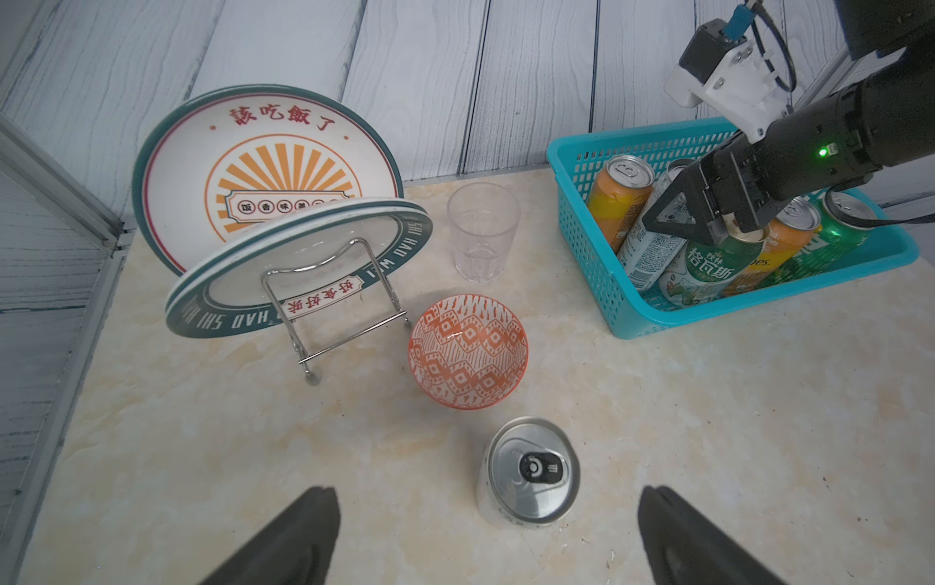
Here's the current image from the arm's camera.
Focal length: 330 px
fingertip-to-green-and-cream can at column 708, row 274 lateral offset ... 248mm right
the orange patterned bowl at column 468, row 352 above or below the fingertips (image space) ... Above
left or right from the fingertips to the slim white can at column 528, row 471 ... Right
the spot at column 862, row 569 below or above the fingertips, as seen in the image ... Below
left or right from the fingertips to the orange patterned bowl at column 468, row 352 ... Left
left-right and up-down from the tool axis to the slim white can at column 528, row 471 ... 27mm right / 69mm down
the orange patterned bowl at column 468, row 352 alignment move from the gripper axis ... 11mm left / 113mm down
